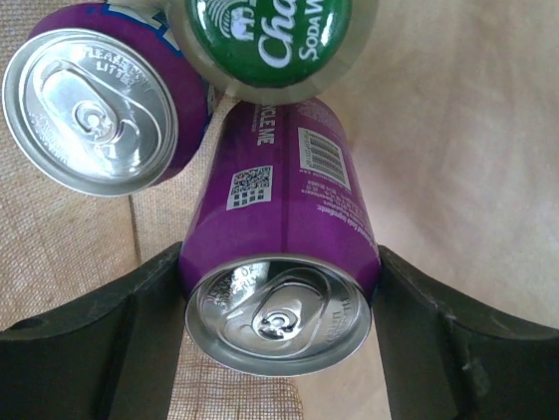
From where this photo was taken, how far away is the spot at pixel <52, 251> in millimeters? 206
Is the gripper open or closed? The gripper is partly open, with its fingers on either side of a can.
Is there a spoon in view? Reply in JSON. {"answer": false}
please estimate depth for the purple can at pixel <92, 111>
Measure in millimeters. 120
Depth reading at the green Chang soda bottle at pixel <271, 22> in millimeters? 60
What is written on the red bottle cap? The cap is green, not red; it shows "Cha..." and "Soda W...".
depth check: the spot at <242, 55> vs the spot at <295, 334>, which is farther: spot at <295, 334>
